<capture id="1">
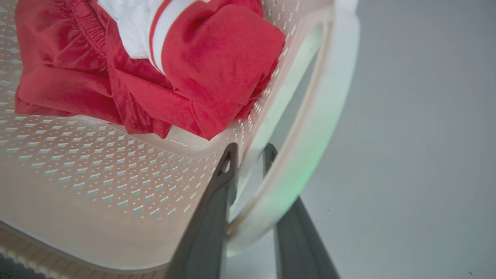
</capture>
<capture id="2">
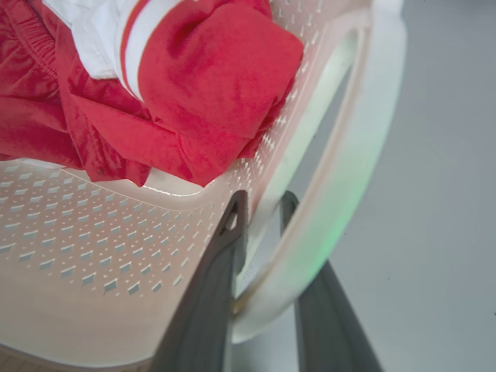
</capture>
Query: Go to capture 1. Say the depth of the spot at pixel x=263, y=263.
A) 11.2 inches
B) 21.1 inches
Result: A)
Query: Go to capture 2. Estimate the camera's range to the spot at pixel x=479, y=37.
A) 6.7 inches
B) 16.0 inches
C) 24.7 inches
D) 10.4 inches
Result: D)
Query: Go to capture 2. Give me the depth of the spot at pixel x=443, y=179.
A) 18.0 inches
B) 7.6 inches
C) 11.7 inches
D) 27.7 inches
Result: C)
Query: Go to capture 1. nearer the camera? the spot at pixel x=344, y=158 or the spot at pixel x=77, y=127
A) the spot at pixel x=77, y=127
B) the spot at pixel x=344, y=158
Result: A)
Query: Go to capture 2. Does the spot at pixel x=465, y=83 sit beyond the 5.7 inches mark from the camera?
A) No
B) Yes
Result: B)
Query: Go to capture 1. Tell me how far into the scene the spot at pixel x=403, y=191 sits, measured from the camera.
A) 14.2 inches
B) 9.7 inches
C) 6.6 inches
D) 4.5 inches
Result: B)
